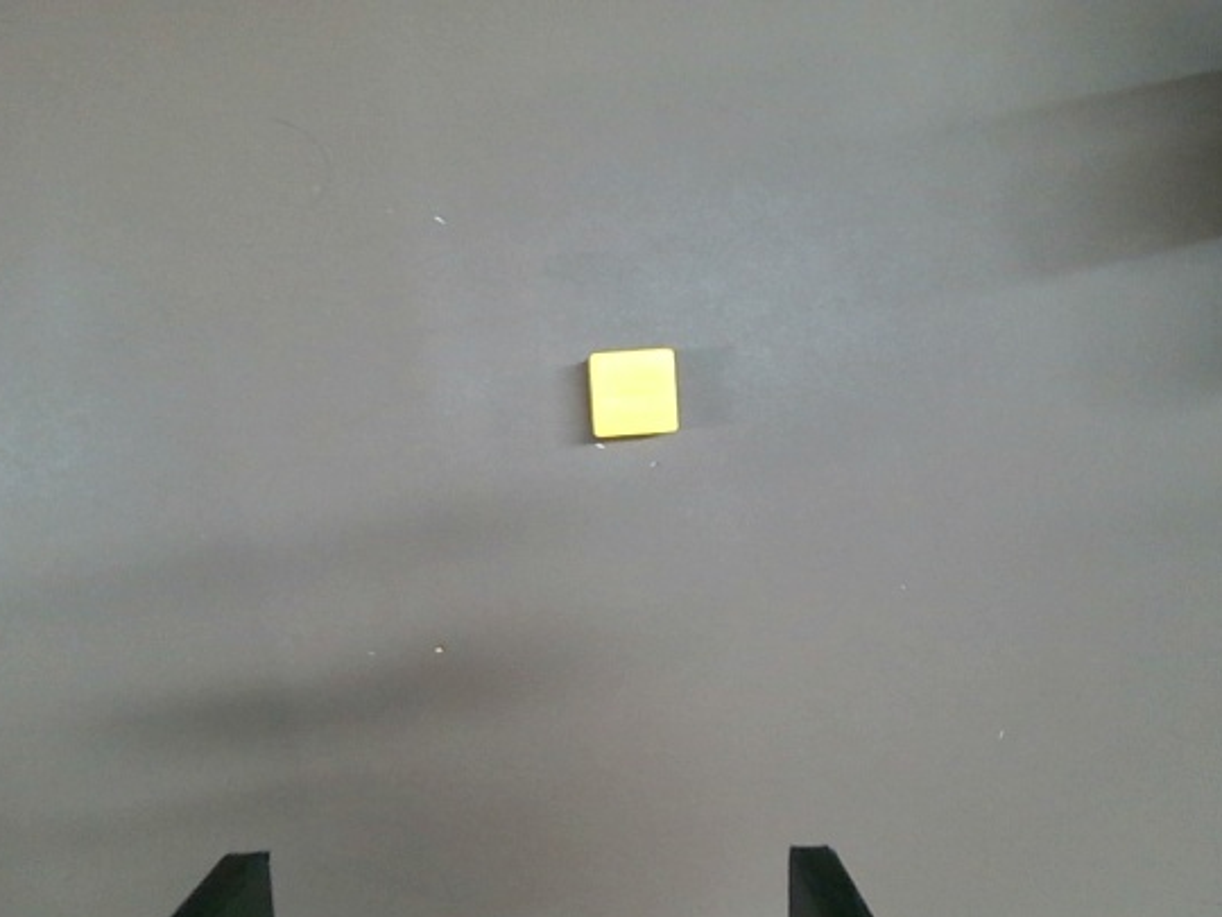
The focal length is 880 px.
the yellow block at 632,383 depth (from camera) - 20.4 inches.
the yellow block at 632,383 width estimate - 1.9 inches.
